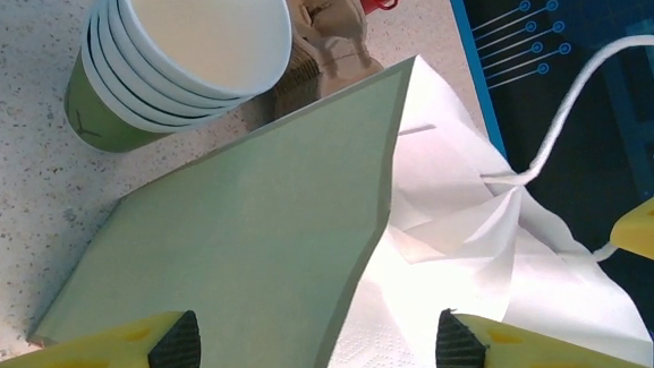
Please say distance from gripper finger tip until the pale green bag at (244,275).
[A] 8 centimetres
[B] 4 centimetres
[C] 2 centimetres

[B]

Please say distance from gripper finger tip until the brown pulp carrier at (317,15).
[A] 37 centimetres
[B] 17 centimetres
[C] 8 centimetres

[A]

